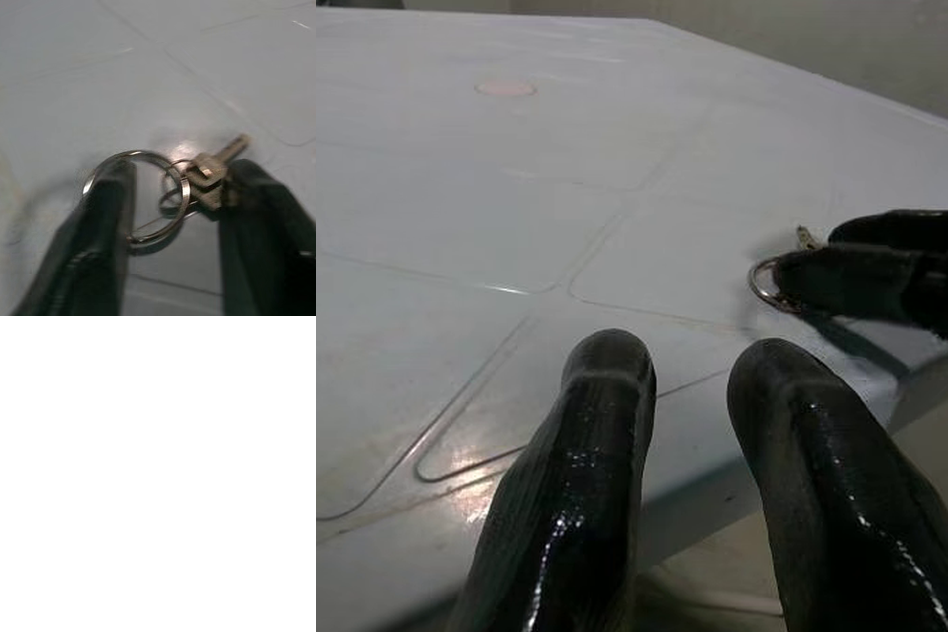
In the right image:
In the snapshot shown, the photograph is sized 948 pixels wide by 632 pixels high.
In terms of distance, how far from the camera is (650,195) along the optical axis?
0.312m

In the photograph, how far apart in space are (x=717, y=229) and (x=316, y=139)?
0.242 m

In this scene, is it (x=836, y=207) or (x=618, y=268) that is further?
(x=836, y=207)

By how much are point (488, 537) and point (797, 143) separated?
420mm

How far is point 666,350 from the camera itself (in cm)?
20.0

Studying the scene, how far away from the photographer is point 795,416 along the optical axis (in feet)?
0.238

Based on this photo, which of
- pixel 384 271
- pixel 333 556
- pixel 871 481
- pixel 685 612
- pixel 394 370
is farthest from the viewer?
pixel 685 612

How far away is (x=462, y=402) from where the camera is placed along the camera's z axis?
17.1 cm

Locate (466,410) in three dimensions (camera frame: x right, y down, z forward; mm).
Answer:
(-49, 28, 168)

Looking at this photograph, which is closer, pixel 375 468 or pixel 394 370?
pixel 375 468

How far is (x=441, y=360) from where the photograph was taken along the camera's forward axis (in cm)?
18.5

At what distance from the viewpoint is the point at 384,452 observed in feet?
0.503

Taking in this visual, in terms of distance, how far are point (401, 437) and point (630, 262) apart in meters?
0.125

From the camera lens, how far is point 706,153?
381 mm

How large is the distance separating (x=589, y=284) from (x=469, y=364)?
65mm

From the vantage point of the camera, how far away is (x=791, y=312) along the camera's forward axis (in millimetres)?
227

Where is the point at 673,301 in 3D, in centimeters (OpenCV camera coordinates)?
(1.7, -0.6, 22.6)

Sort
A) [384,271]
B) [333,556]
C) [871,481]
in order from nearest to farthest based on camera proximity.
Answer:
[871,481] → [333,556] → [384,271]

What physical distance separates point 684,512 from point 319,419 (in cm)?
10.8

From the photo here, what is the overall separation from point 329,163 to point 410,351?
176 millimetres

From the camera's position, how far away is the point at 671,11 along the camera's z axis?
100.6cm

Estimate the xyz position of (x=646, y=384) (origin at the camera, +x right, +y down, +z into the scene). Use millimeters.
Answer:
(2, 11, 88)
